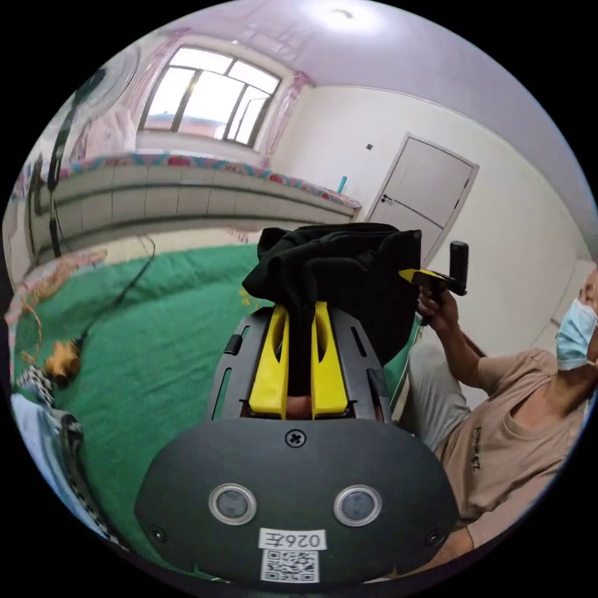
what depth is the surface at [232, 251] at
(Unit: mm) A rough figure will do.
~641 millimetres.
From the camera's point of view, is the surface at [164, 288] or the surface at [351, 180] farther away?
The surface at [351, 180].
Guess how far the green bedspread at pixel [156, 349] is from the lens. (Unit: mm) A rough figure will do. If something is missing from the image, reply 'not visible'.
~280 millimetres.
